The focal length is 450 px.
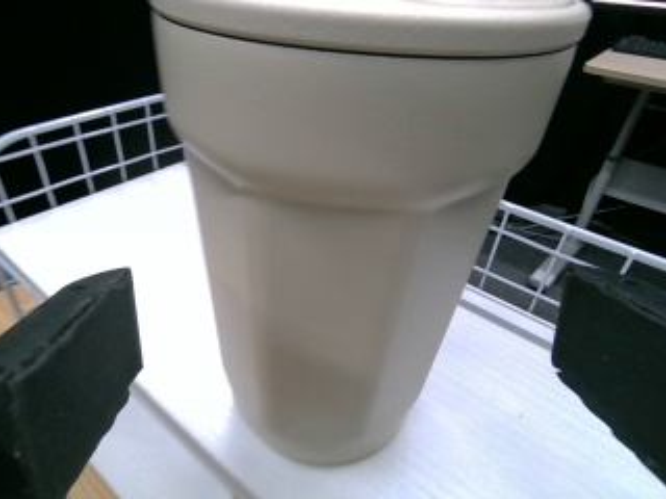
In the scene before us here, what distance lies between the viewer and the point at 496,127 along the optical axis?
8.2 centimetres

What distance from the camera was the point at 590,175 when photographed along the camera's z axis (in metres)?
1.748

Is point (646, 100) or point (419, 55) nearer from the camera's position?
point (419, 55)

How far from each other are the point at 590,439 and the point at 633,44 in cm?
134.9

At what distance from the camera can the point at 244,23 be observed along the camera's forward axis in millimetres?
71

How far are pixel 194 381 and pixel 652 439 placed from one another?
0.489ft

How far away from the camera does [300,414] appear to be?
0.437 ft

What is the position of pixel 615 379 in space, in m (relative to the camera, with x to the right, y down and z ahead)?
(0.048, 0.022, 0.080)

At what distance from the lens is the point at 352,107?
2.95 inches

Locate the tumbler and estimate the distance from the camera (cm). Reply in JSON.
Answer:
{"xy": [356, 238], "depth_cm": 9.3}

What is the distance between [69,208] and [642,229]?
6.631ft

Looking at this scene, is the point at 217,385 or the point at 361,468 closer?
the point at 361,468

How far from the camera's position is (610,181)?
5.182 feet

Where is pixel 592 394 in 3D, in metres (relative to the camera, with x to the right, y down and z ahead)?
(0.047, 0.026, 0.085)

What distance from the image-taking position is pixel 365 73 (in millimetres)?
72

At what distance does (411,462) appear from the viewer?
158mm

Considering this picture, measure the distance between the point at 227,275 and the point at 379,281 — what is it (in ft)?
0.128

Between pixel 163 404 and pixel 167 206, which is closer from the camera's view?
pixel 163 404
